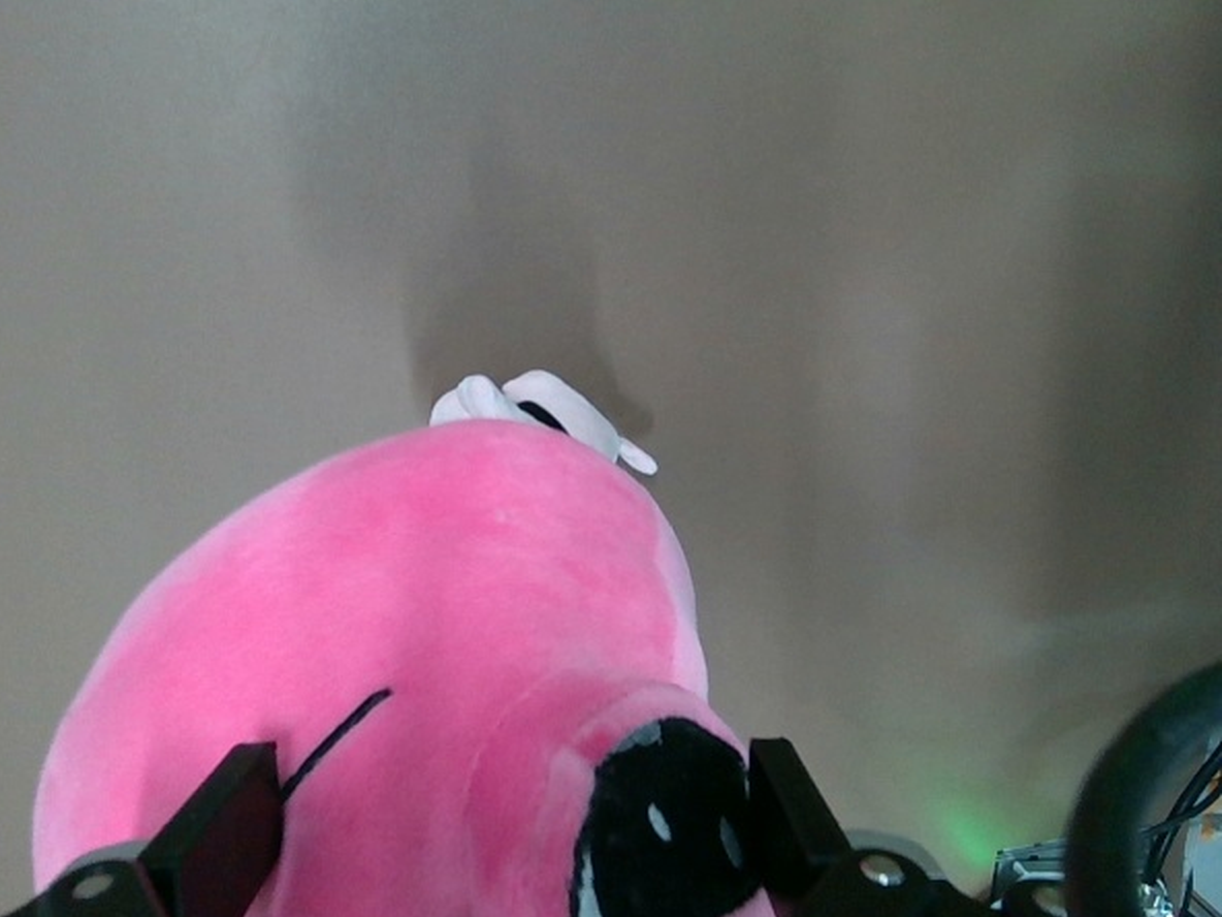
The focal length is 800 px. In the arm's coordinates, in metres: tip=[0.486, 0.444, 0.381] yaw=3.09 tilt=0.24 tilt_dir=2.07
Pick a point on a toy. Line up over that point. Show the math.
Toy: at (397, 626)
Going straight down, the gripper lands at: (513, 754)
Gap right in the image ≈ -0.021 m
Gap up in the image ≈ 0.026 m
Image right, in the arm's axes = (cos(yaw), sin(yaw)) = (cos(3.09), sin(3.09)) = (-0.999, 0.052)
Image up, in the arm's axes = (-sin(yaw), cos(yaw)) = (-0.052, -0.999)
Move = gap right × image right + gap up × image up = -0.021 × (-0.999, 0.052) + 0.026 × (-0.052, -0.999) = (0.020, -0.027) m
Goal = tip + move = (0.486, 0.444) + (0.020, -0.027) = (0.506, 0.417) m
Length of the move = √(0.020² + (-0.027)²) = 0.034 m
Lined up already (within 0.02 m)? 0.034 ≥ 0.02, so no
